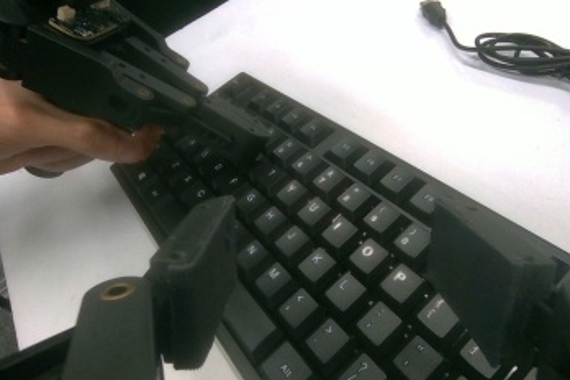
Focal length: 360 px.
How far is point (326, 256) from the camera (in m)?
0.164
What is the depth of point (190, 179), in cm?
22.3
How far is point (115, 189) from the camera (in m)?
0.265
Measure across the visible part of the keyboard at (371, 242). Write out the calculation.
Real size ≈ 12.8 cm
Opposite edges: (220, 339), (454, 190)
Apparent size = √((454 - 220)² + (339 - 190)²) = 277 px
